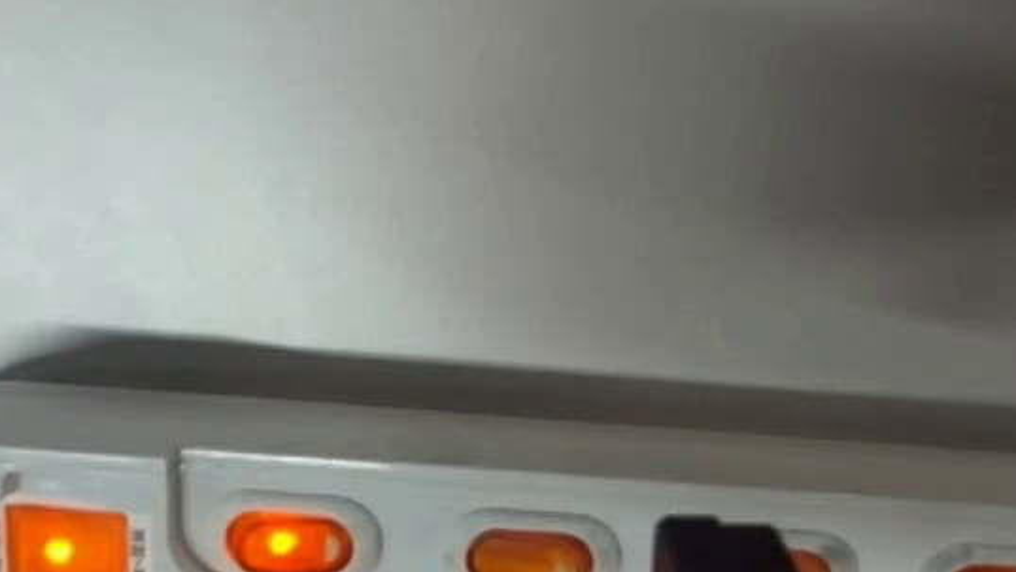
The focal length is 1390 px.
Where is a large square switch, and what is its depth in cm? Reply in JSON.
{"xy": [70, 559], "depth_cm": 24.6}
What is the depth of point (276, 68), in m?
0.248
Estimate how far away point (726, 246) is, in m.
0.258
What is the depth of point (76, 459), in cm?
23.7
